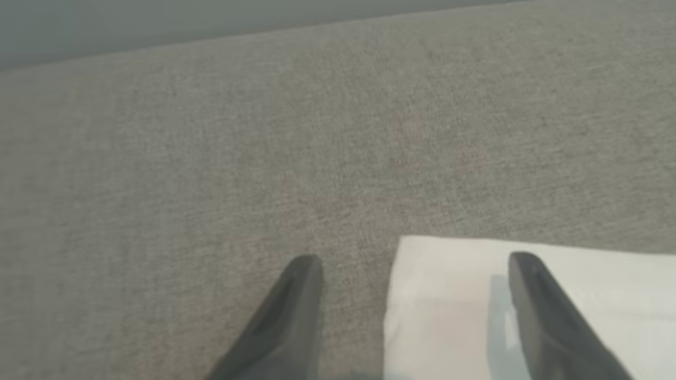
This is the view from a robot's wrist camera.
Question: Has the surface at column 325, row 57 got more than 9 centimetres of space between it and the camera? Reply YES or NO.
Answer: YES.

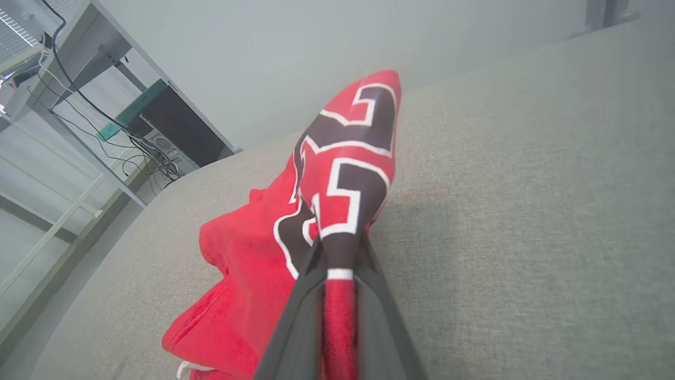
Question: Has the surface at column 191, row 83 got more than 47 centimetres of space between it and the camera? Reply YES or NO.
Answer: YES.

